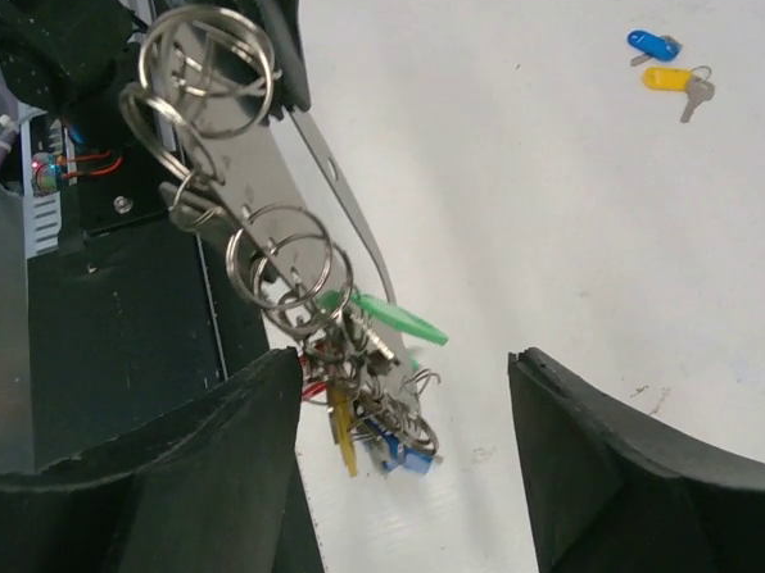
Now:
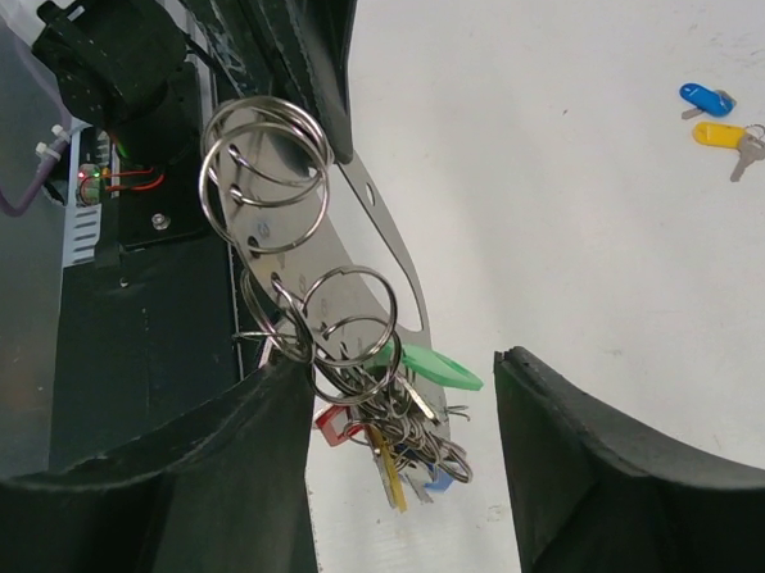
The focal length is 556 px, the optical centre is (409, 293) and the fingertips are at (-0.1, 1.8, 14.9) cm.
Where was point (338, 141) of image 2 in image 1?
[294, 86]
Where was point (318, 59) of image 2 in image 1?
[269, 7]
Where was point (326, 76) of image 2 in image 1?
[277, 22]
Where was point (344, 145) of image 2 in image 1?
[301, 90]
